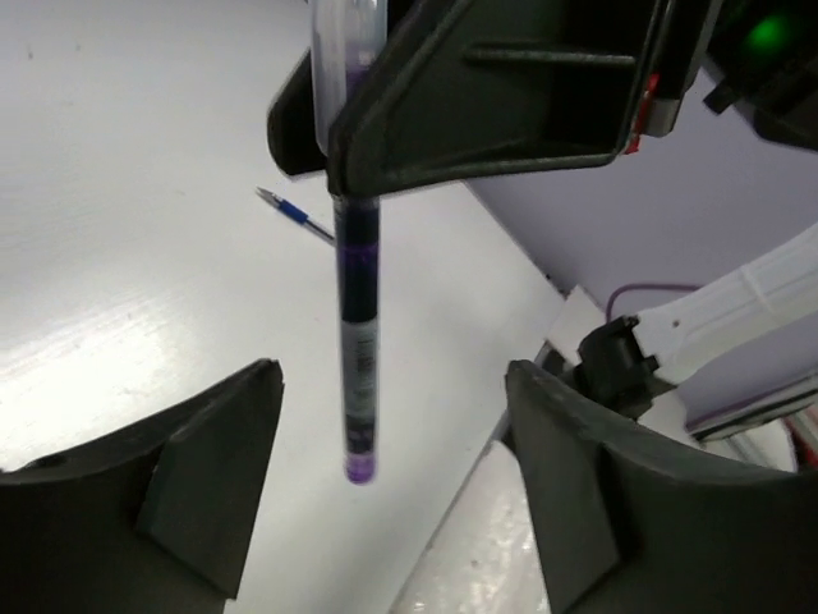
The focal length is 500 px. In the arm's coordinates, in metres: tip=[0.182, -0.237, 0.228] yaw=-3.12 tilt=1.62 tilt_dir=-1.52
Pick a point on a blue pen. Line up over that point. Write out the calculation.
Blue pen: at (279, 204)
Spot straight below the gripper: (182, 554)
Error right in the picture ≈ -0.007 m, ignoring height (the point only appears right of the landing spot because of the viewpoint)
Error up in the picture ≈ 0.309 m
Picture right, in the arm's axes = (cos(yaw), sin(yaw)) = (cos(-3.12), sin(-3.12)) = (-1.000, -0.022)
Picture up, in the arm's axes = (-sin(yaw), cos(yaw)) = (0.022, -1.000)
Move = error right × picture right + error up × picture up = -0.007 × (-1.000, -0.022) + 0.309 × (0.022, -1.000) = (0.014, -0.309) m
New position = tip + move = (0.182, -0.237) + (0.014, -0.309) = (0.196, -0.546) m
Distance to move = √(0.014² + (-0.309)²) = 0.309 m
Already lined up (within 0.02 m)? 0.309 ≥ 0.02, so no
